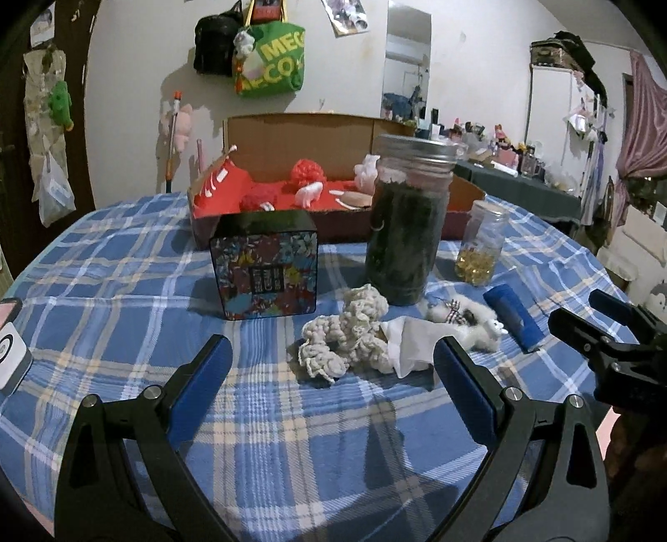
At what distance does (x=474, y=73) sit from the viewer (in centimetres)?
114.6

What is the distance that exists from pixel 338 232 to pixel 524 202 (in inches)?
44.58

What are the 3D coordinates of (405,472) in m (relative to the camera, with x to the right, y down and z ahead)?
(0.036, 0.100, 0.091)

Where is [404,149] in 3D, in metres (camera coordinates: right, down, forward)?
(0.046, -0.073, 0.145)

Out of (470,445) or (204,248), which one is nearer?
(470,445)

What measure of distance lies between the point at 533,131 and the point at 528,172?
74.8cm

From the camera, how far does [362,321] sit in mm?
135

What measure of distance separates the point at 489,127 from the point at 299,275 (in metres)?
1.93

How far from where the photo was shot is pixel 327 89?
3.632 ft

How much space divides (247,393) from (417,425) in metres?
0.10

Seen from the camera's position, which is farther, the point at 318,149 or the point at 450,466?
the point at 318,149

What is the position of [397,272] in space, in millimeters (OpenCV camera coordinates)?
(50, 4, 189)

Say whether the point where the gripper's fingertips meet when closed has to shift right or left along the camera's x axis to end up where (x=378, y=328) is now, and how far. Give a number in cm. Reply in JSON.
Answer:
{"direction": "right", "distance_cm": 3.0}

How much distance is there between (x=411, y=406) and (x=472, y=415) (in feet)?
0.22

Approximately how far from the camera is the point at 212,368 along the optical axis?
87mm

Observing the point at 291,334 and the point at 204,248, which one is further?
the point at 204,248

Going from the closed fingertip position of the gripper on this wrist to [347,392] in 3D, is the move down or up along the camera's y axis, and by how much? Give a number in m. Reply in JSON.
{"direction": "down", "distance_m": 0.037}

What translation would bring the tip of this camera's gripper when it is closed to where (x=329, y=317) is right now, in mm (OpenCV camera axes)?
(-1, -5, 16)

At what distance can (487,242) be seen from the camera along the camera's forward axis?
0.21m

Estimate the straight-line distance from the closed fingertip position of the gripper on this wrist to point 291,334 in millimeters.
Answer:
48

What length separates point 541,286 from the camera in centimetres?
22.9

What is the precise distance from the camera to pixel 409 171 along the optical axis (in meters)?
0.15

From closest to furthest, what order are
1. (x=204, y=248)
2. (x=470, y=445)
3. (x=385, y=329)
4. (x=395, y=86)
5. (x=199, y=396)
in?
(x=199, y=396)
(x=470, y=445)
(x=385, y=329)
(x=204, y=248)
(x=395, y=86)

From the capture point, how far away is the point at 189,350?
0.476 ft

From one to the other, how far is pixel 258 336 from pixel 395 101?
1483 millimetres

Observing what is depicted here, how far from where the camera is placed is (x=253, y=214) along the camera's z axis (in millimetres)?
174

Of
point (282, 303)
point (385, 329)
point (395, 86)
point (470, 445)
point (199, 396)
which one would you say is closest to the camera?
point (199, 396)
